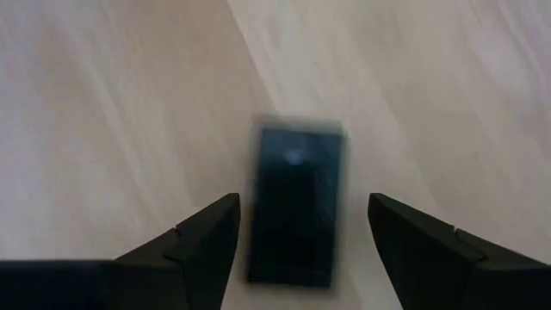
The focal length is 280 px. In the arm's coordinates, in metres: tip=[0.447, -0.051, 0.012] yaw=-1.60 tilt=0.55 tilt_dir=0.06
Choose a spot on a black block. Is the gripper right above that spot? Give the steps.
Black block: pixel (296, 225)
Where the gripper would land: (303, 203)
Offset right in the image ≈ -0.004 m
Offset up in the image ≈ -0.009 m
Image right, in the arm's axes = (cos(yaw), sin(yaw)) = (cos(-1.60), sin(-1.60)) = (-0.029, -1.000)
Image up, in the arm's axes = (-sin(yaw), cos(yaw)) = (1.000, -0.029)
Move = offset right × image right + offset up × image up = -0.004 × (-0.029, -1.000) + (-0.009) × (1.000, -0.029) = (-0.009, 0.004) m
Target = tip + move = (0.447, -0.051) + (-0.009, 0.004) = (0.438, -0.047) m
Length of the move = √((-0.009)² + 0.004²) = 0.010 m
Lined up (within 0.02 m)? 0.010 < 0.02, so yes
